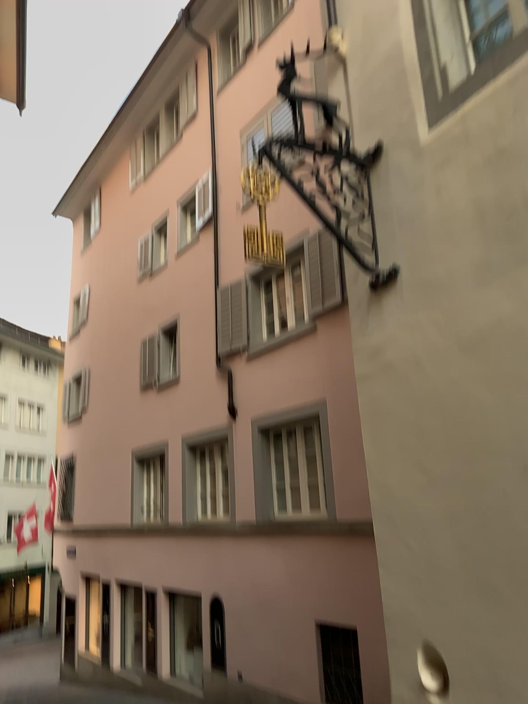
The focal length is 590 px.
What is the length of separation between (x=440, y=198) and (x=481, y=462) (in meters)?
1.50

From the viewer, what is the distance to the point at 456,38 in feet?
11.9

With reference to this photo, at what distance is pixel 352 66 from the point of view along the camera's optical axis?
4.27 m

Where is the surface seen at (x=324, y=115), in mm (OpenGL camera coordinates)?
(398, 1571, -3941)

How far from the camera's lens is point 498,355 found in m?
2.97

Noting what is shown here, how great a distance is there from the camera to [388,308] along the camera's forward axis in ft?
12.4

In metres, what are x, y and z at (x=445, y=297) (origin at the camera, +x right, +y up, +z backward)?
(1.02, 0.30, -3.31)

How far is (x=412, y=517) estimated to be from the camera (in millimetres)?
3451

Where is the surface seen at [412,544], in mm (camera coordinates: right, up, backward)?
(861, -1136, -3436)

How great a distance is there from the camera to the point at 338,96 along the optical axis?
4.27 m

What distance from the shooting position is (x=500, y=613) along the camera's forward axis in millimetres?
2844

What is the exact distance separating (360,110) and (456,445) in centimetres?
243

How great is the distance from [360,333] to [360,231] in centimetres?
70

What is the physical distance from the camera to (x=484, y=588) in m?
2.94

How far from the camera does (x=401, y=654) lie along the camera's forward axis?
346 cm

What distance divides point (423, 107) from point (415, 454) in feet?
6.86
